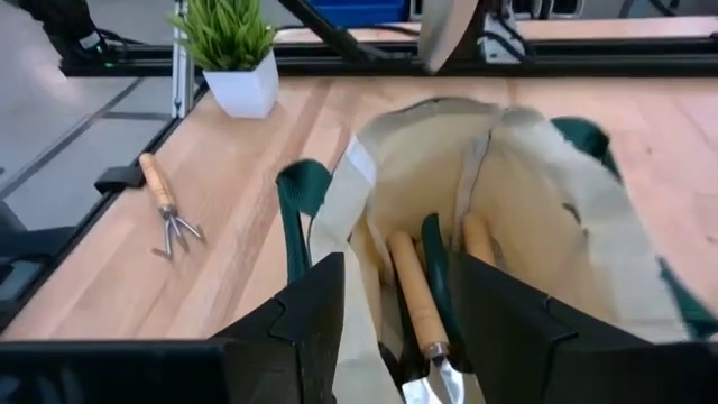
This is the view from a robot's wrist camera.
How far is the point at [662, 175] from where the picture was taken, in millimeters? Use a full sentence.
The estimated depth of the point at [662, 175] from the camera is 342 millimeters.
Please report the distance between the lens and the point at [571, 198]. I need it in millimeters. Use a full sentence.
The range from the camera to the point at [571, 198] is 173 millimeters.
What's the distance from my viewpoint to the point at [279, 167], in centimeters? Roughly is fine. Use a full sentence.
Seen from the camera, the point at [279, 167] lies at a depth of 40 centimeters.
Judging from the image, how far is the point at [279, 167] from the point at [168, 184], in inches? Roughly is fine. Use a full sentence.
Measured in 3D, the distance from the point at [279, 167] to the point at [168, 184] is 5 inches.
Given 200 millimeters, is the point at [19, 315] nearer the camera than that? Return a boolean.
false
